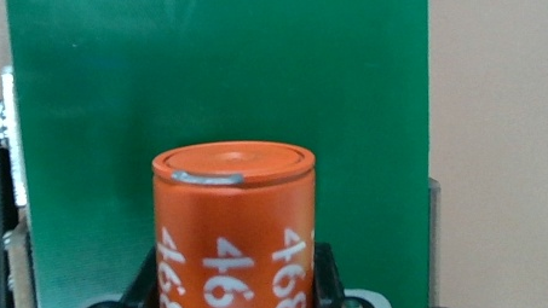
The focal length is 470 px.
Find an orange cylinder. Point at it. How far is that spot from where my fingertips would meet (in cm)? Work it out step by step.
Where the fingertips would meet: at (241, 269), depth ≈ 16.4 cm
Orange cylinder: at (234, 201), depth ≈ 10.8 cm
Ahead = object depth − fingertip depth = 10.8 − 16.4 = -5.6 cm
Right of the fingertips ≈ 0.2 cm
Down from the fingertips ≈ -3.7 cm
Distance = √(ahead² + right² + down²) = √((-5.6)² + 0.2² + (-3.7)²) = 6.7 cm
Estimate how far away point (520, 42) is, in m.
0.28
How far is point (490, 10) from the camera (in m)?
0.27
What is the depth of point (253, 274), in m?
0.11
